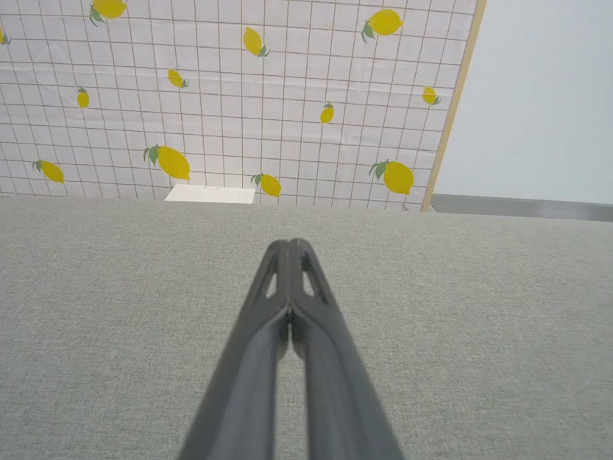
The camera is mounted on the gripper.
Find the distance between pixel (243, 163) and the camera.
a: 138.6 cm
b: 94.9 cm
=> b
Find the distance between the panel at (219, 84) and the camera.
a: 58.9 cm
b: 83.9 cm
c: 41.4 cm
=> b
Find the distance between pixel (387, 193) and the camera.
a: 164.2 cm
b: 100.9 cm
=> b
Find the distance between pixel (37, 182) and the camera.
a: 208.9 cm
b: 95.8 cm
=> b
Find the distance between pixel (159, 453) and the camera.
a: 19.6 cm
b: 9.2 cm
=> a
